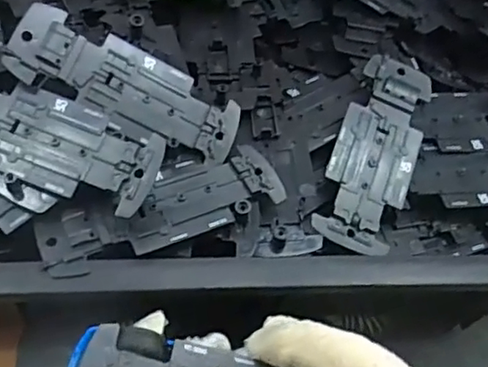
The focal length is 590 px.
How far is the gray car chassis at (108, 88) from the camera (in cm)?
31.7
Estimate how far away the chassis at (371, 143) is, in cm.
34.4
